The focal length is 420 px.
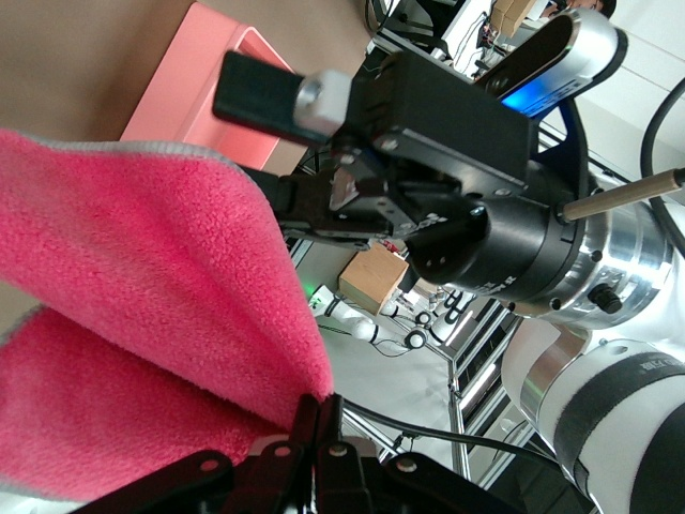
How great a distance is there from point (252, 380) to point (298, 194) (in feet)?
0.47

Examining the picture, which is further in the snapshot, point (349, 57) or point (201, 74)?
point (349, 57)

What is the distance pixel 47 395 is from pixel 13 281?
4.6cm

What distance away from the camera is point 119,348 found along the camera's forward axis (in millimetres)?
175

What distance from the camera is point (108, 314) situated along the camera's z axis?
0.16 metres

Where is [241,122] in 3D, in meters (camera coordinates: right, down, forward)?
(-0.045, -0.060, 0.179)

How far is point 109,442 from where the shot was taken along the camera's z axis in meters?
0.16

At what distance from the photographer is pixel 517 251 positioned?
0.22 meters

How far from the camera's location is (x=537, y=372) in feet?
1.01

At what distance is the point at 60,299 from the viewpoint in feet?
0.51

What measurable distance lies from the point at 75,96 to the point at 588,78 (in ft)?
1.82

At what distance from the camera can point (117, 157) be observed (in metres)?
0.17

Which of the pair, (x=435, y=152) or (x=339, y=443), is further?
(x=435, y=152)

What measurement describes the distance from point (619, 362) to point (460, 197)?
0.587 feet

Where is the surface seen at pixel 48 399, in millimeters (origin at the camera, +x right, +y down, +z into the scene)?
(-115, 54, 159)

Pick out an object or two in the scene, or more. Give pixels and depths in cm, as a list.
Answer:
- bin [204, 64]: 55.4 cm
- cloth [140, 322]: 15.9 cm

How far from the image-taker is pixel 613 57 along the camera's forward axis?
0.620 feet

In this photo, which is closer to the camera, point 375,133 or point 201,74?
point 375,133
